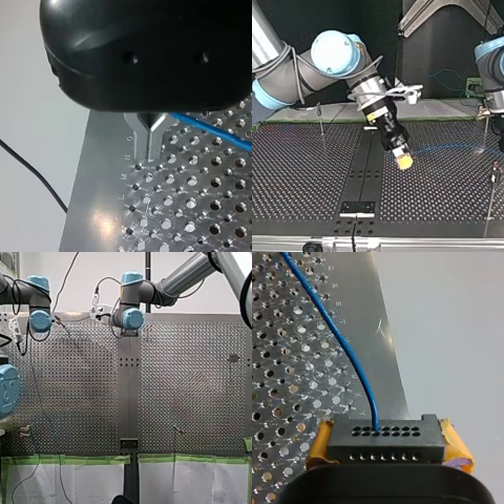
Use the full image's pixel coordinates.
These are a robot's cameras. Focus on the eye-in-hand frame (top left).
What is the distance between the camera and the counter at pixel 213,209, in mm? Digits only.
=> 273
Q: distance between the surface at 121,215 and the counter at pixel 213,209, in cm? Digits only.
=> 8.1
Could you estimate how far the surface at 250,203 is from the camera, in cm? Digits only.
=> 26.5
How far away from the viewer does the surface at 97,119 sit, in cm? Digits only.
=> 33.7
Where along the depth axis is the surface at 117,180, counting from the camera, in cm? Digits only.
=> 30.0
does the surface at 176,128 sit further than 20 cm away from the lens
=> yes
